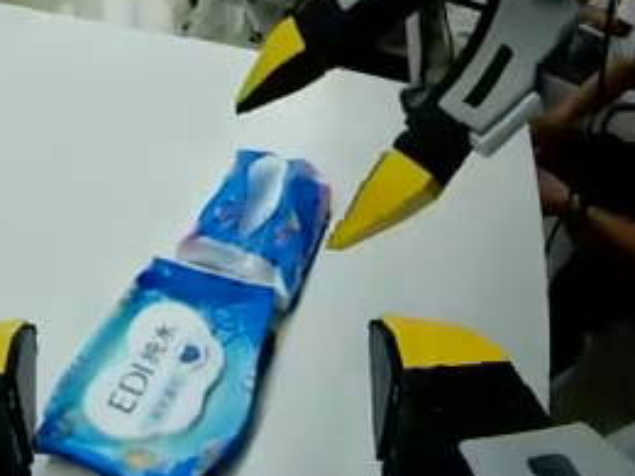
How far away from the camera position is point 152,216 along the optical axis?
0.463 metres

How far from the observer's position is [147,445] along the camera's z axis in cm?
28.9

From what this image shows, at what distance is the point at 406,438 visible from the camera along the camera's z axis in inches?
3.25

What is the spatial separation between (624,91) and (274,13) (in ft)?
5.966

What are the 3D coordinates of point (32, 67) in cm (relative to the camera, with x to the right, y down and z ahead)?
(-38.9, -22.3, 60.2)

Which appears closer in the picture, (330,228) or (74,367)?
(74,367)

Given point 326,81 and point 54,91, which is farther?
point 326,81

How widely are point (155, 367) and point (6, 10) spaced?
0.747m

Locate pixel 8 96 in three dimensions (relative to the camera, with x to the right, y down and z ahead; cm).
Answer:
(-39.0, -16.6, 55.3)

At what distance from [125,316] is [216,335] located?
65 millimetres

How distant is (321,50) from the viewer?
0.216m

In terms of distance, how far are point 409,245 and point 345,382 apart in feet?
0.510

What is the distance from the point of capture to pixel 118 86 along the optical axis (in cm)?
59.7

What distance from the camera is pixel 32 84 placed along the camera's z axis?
22.64 inches

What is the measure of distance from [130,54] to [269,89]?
1.721ft

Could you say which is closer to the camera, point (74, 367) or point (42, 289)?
point (74, 367)

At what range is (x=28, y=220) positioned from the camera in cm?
43.0

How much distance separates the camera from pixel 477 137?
0.586 feet

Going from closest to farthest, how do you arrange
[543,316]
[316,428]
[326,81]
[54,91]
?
[316,428]
[543,316]
[54,91]
[326,81]

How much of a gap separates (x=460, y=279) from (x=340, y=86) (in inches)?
12.73

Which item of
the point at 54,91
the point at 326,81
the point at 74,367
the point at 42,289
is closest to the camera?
the point at 74,367

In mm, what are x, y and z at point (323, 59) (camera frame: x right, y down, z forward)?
(4, -79, 221)

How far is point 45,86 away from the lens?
0.576 m
